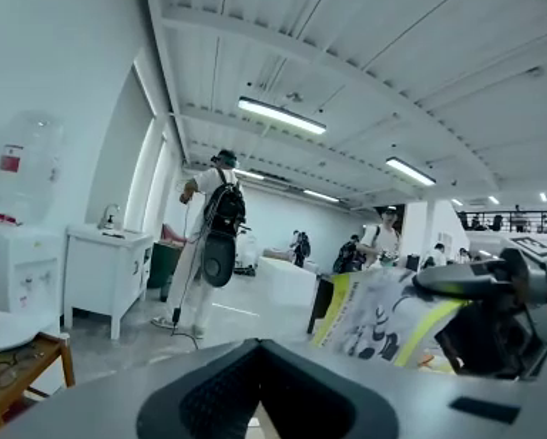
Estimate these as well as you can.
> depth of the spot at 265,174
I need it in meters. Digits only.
5.18
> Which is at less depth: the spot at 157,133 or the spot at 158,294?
spot at 158,294
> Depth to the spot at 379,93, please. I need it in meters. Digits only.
2.19
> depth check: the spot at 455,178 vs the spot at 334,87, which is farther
spot at 455,178
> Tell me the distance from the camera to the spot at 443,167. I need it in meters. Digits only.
3.65
